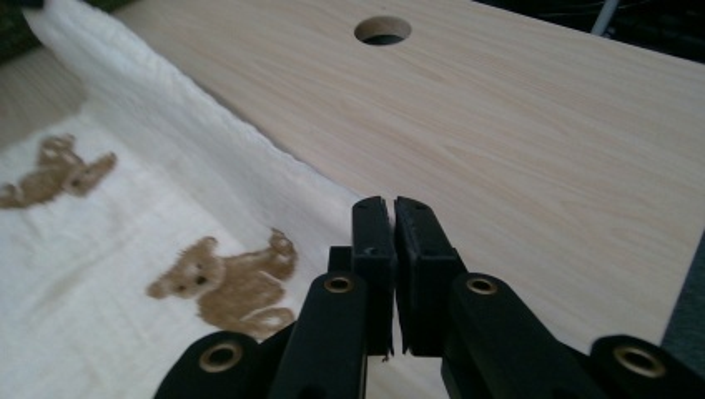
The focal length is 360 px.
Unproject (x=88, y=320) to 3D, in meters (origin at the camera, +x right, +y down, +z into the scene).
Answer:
(-0.132, 0.061, 0.180)

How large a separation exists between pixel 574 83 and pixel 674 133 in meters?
0.066

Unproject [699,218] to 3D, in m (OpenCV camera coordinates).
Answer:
(0.177, 0.010, 0.183)

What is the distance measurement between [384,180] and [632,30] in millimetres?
1633

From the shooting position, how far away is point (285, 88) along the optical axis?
273 millimetres

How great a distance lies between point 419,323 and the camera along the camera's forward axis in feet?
0.245

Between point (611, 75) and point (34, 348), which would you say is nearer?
point (34, 348)

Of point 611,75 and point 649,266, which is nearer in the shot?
point 649,266

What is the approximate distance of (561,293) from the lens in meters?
0.167

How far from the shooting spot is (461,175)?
21.2 cm

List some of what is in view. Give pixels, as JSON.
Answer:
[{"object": "hem", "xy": [216, 107]}]

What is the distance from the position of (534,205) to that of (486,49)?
0.484ft

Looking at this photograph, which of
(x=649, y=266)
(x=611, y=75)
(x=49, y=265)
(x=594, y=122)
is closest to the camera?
(x=649, y=266)

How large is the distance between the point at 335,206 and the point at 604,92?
213 millimetres

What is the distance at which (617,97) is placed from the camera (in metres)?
0.239

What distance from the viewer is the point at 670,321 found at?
0.159 meters

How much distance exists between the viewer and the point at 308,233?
0.177m

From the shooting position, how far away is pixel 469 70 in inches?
10.55
